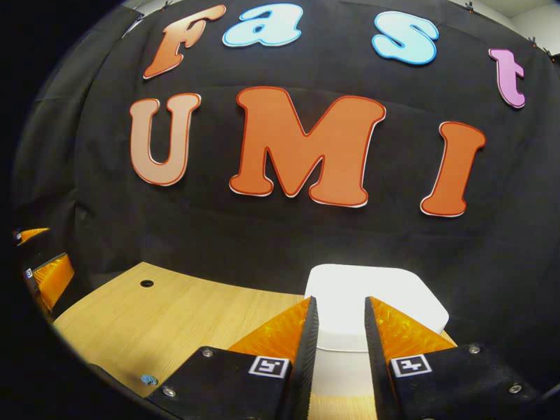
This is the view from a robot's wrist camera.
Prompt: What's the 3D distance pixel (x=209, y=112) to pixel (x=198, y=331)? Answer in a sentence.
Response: From pixel (x=209, y=112) to pixel (x=198, y=331) it is 25.1 inches.

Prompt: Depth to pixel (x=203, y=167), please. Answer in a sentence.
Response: The camera depth at pixel (x=203, y=167) is 22.5 inches.

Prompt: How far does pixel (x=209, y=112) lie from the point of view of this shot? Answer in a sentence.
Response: The camera sees pixel (x=209, y=112) at a depth of 20.4 inches.

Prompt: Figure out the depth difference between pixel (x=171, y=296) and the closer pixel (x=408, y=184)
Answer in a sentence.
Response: Pixel (x=171, y=296) is farther from the camera than pixel (x=408, y=184) by 4.1 inches.

